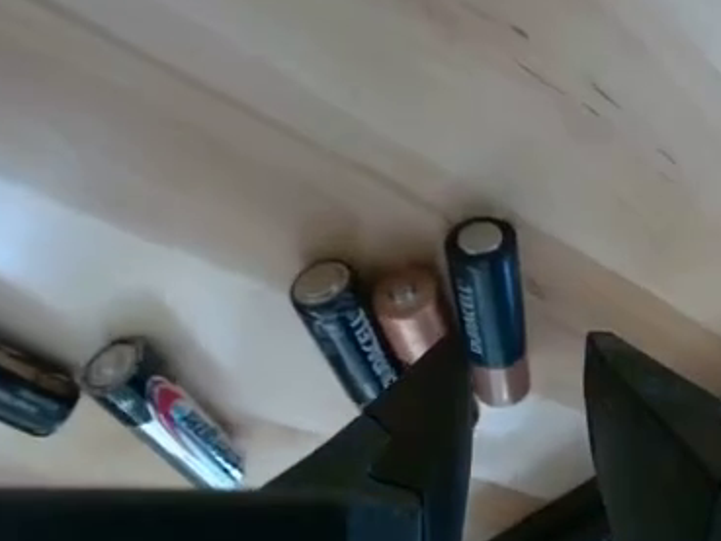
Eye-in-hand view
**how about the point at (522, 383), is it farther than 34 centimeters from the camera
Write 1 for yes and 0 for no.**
0

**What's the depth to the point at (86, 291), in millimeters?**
about 136 millimeters

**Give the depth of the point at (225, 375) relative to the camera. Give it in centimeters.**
about 16 centimeters

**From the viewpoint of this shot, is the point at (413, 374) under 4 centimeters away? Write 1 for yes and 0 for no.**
0

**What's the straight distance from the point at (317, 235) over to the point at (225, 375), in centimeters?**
about 5 centimeters

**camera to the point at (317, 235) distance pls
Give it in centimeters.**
about 13 centimeters

